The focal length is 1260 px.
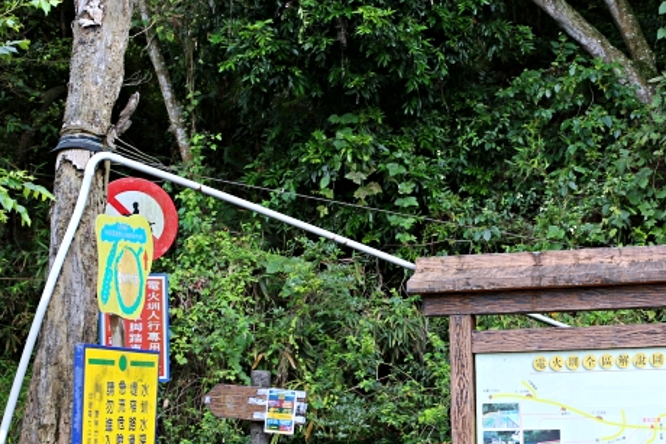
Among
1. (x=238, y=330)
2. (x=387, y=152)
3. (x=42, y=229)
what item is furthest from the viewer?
(x=42, y=229)

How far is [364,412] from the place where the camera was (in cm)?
1207

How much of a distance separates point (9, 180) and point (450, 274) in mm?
3328

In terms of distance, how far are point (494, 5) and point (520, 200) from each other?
2679 millimetres

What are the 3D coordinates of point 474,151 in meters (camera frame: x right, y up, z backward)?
(1.77, 0.89, -15.81)

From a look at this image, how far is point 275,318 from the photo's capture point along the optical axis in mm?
13517

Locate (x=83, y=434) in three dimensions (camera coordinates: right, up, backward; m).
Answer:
(-1.41, -1.21, -7.30)

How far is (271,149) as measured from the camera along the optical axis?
16.6m

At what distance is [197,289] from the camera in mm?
14187

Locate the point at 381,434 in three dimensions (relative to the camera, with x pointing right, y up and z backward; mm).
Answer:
(464, -2057, -12141)

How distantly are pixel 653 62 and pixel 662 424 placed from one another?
821 cm

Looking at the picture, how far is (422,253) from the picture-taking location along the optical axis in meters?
15.1

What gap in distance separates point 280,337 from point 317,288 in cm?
71

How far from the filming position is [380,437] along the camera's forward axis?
12.1 meters

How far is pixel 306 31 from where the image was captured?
15.3 metres

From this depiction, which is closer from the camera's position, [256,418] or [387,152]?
[256,418]

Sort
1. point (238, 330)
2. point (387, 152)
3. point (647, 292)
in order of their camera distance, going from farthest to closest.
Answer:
point (387, 152), point (238, 330), point (647, 292)

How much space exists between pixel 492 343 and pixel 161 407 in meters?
4.82

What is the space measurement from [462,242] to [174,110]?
491 cm

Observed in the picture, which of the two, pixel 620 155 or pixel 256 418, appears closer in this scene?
pixel 256 418

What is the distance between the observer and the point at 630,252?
362 inches

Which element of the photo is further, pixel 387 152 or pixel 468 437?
pixel 387 152

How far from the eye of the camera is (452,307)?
31.9 ft
